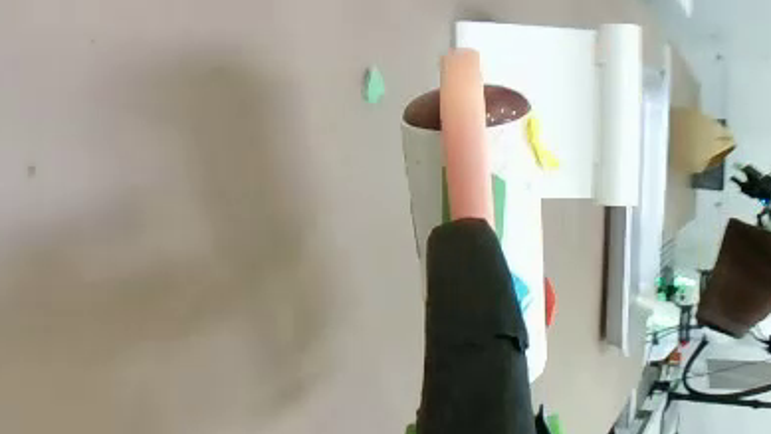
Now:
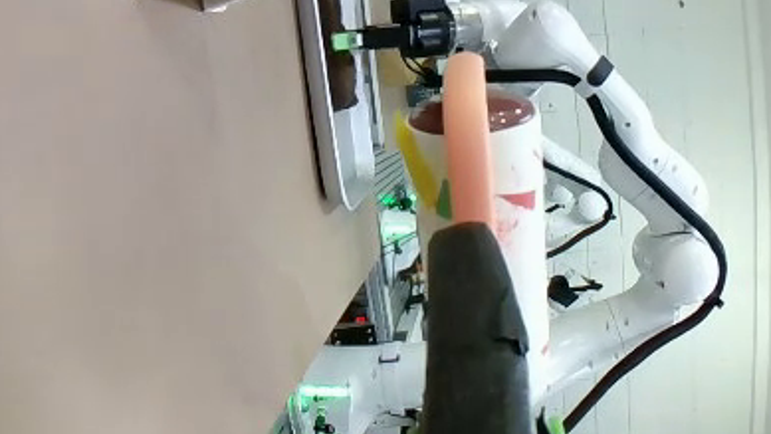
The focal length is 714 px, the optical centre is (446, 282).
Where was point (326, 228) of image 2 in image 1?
[598, 364]
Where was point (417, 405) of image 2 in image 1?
out of view
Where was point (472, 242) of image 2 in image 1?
on the gripper
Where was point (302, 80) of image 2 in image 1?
[601, 221]
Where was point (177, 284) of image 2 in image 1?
out of view
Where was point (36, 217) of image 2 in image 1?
out of view
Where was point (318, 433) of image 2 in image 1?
out of view
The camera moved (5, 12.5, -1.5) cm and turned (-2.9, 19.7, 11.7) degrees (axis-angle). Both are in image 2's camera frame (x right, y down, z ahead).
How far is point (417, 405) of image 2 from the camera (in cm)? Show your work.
Match in image 1: out of view, so can't triangulate
Depth ≈ 118.0 cm
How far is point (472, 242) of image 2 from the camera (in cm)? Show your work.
Match in image 1: it moves with the camera, so can't triangulate
Depth ≈ 16.2 cm
